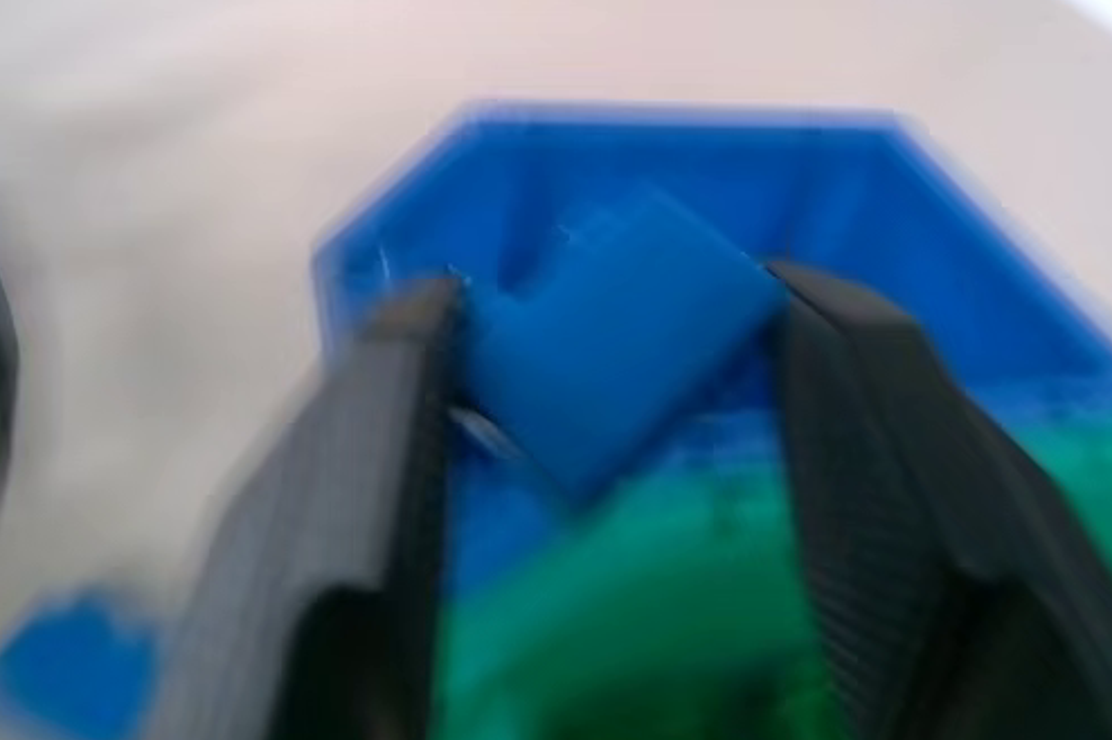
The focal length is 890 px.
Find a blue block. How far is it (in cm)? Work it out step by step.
Position in the image: (647, 304)
Edge pixels: (504, 429), (710, 228)
Apparent size = sqrt((710 - 504)^2 + (429 - 228)^2) = 288 px
True size ≈ 2.9 cm
Distance = focal length * true size / apparent size = 890 * 2.9 / 288 = 9.0 cm
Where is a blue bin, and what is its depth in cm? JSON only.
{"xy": [843, 196], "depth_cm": 28.6}
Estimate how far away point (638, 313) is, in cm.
9.0
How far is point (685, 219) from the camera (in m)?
0.09
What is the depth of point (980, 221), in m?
0.25
